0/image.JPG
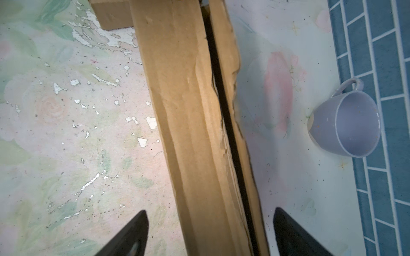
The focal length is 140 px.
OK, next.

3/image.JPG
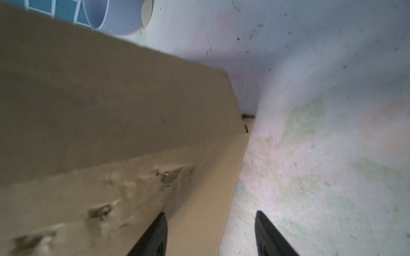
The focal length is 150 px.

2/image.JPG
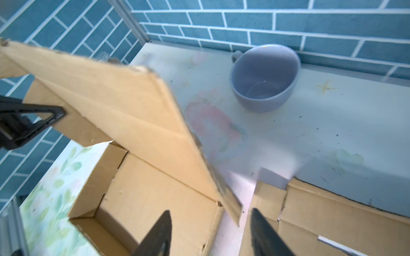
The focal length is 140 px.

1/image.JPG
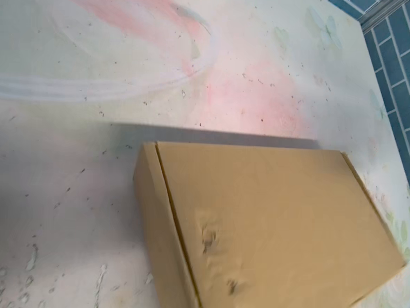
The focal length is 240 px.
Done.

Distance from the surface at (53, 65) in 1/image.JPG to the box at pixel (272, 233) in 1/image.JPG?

22.6 centimeters.

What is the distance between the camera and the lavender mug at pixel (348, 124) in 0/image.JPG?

32.3 centimeters.

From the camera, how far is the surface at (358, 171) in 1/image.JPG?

44.0 centimeters.

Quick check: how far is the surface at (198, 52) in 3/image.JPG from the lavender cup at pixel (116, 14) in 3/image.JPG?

13.4 centimeters.

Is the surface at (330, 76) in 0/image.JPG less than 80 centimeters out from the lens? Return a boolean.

True

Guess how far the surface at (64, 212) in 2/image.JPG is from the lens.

40.2 centimeters.

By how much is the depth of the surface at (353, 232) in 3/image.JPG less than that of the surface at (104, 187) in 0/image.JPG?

9.7 centimeters.

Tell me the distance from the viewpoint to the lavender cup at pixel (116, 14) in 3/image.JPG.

23.4 centimeters.

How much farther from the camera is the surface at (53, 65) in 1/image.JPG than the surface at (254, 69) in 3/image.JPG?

5.3 centimeters.

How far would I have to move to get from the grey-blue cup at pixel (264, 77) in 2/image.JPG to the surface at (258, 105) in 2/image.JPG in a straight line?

10.3 centimeters.

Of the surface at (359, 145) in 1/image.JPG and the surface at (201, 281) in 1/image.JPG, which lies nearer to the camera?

The surface at (201, 281) in 1/image.JPG.

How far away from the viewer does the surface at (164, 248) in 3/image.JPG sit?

8.5 centimeters.

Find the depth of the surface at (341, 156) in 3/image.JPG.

13.4 centimeters.

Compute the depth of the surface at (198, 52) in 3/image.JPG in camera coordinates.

22.6 centimeters.

